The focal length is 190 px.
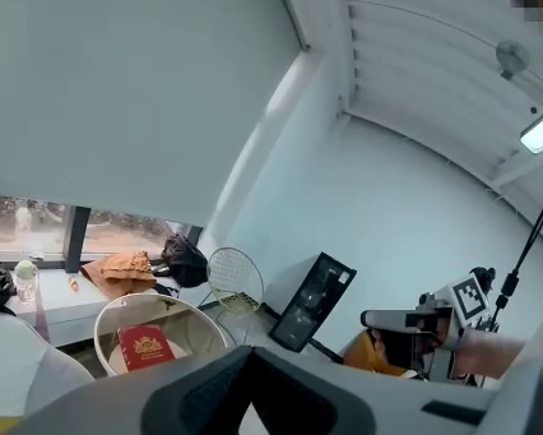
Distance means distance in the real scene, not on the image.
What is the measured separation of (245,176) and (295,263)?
1.199 metres

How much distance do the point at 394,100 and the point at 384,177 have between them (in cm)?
97.6

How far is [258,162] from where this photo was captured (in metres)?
1.453

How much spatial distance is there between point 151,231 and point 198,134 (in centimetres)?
90.8

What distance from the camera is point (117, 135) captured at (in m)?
0.667

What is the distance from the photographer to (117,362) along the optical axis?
484mm

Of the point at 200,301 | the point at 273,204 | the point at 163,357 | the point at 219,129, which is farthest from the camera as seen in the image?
the point at 273,204

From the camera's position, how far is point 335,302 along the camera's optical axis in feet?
5.255

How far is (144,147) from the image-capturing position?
804 millimetres

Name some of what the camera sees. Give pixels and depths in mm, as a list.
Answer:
- chair (203, 325): 889 mm
- book (145, 347): 480 mm

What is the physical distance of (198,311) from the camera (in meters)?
0.917

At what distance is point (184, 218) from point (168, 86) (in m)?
0.799

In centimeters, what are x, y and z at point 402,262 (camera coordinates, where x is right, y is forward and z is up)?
(142.2, 182.7, -43.0)

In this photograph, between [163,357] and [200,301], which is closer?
[163,357]

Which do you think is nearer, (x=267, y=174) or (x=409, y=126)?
(x=267, y=174)

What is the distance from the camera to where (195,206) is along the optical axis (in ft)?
4.198

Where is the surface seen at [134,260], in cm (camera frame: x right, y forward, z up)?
(-78.4, 90.8, -22.4)

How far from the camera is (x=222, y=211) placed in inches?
58.08
